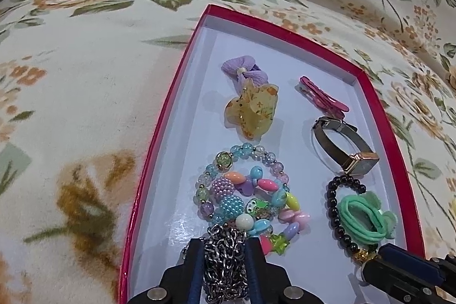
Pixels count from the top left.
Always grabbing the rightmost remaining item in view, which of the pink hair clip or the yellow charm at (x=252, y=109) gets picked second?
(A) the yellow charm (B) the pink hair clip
A
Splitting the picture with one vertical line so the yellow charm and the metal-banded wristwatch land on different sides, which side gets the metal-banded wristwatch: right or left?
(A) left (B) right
B
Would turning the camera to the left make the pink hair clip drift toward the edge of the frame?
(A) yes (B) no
A
